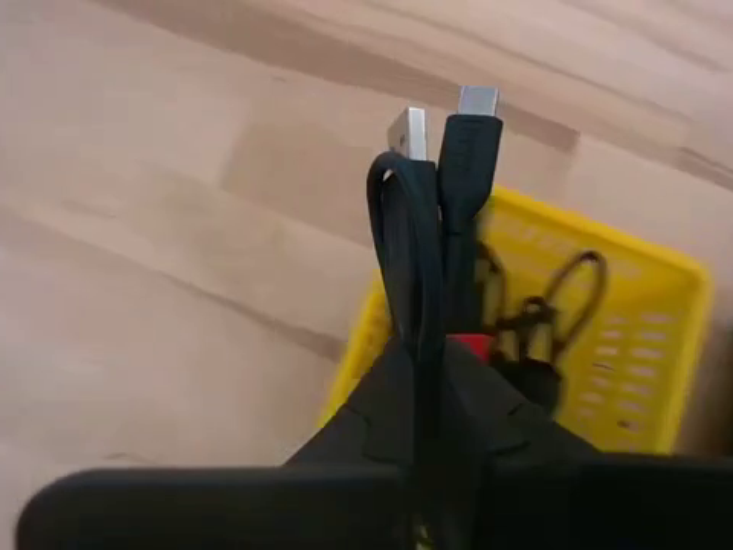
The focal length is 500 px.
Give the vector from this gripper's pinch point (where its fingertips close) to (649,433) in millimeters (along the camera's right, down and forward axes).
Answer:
(87, 36, 61)

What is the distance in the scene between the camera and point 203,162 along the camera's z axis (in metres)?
0.24

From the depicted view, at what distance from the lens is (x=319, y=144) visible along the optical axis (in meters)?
0.24

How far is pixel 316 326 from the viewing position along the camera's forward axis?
0.740 ft

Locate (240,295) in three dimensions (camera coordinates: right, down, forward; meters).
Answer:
(-0.057, 0.009, 0.227)

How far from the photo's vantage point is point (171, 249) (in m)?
0.23

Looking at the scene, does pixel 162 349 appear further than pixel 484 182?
Yes

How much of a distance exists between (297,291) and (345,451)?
17.0 centimetres

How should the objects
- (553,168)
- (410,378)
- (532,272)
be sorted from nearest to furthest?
(410,378) → (532,272) → (553,168)

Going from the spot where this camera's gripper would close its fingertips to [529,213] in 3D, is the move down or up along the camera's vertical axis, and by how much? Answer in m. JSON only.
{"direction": "up", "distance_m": 0.042}

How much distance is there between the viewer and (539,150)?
0.24 metres

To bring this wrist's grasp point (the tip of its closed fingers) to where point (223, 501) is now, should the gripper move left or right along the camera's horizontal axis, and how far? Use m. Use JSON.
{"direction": "left", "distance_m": 0.021}

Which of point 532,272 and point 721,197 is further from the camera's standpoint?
point 721,197

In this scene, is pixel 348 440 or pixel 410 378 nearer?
pixel 348 440

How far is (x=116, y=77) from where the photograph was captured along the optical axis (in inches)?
9.47

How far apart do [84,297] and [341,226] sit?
0.12 metres

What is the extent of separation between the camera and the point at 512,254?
0.20m

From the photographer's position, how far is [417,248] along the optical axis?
4.08 inches

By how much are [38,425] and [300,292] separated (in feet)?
0.42

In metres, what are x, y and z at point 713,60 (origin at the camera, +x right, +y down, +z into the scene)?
(0.178, -0.110, 0.253)

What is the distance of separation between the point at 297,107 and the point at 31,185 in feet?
0.42

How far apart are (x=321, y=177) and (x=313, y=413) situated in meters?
0.11

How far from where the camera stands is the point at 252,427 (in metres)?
0.22

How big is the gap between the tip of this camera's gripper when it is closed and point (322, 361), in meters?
0.12

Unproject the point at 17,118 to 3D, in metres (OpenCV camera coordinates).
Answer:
(-0.166, -0.075, 0.236)

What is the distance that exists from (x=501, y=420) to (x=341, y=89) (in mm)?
209

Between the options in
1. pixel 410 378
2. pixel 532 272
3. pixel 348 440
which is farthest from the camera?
pixel 532 272
